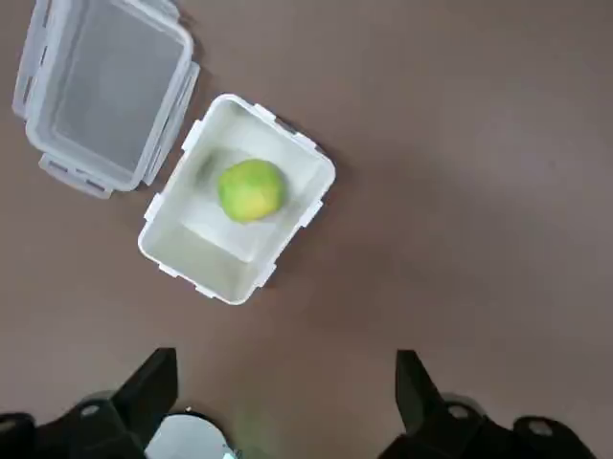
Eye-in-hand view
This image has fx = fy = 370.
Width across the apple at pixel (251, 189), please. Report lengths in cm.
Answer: roughly 8.4 cm
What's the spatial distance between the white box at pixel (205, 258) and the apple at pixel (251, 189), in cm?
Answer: Just about 12.6 cm.
